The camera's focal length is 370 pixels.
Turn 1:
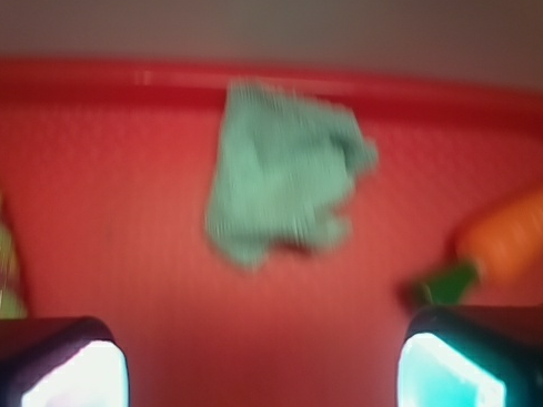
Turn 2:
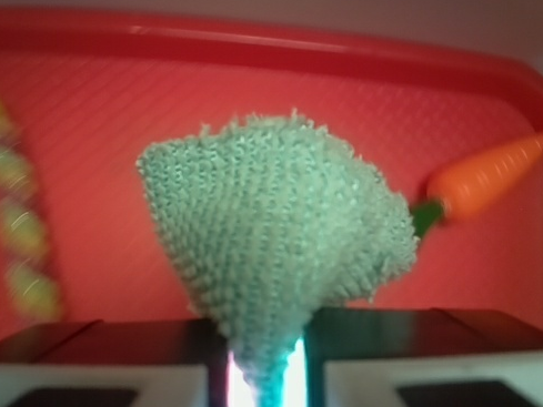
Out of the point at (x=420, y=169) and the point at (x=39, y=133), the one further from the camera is the point at (x=420, y=169).
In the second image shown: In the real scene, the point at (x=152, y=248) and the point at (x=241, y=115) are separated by 8.5cm, point to point.
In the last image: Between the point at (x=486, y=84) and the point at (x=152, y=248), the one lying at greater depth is the point at (x=486, y=84).
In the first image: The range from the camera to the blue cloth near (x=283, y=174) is 15.4cm.
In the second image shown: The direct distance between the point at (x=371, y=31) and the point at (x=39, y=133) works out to 18.5cm.
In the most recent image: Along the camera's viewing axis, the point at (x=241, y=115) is 19.9cm out.
